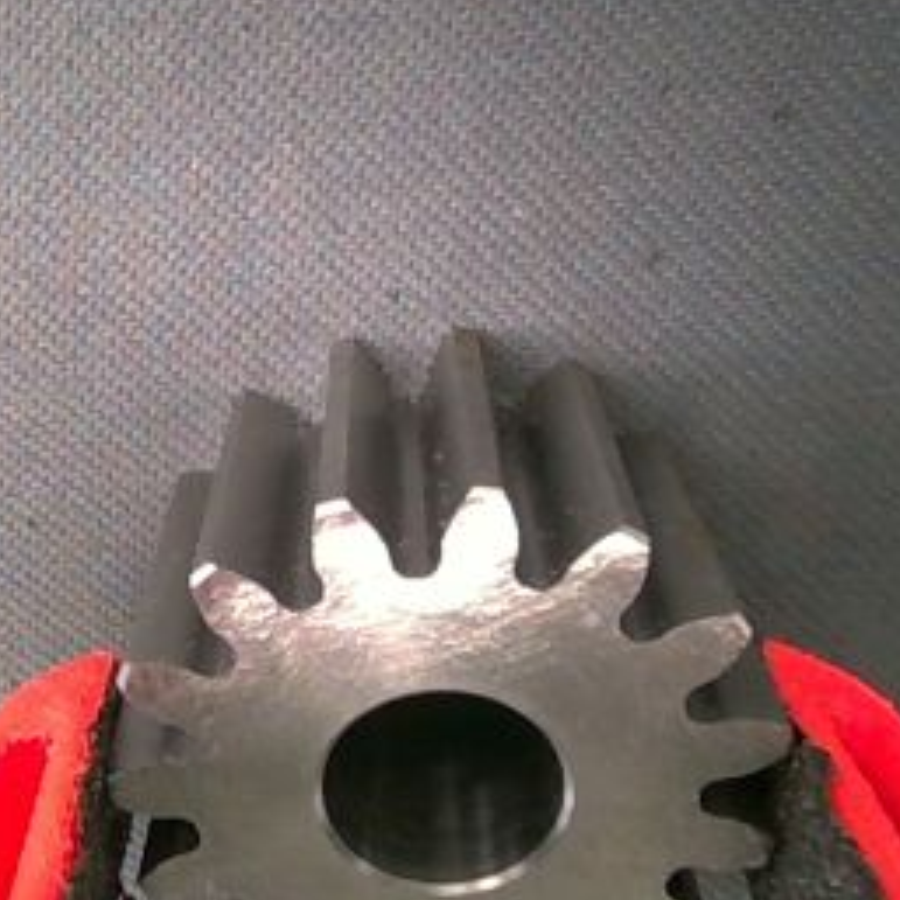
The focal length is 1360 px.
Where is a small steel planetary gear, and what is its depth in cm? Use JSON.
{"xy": [404, 800], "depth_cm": 8.9}
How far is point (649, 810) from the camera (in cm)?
8.2
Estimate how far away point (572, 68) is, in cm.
8.9
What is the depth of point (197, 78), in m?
0.091
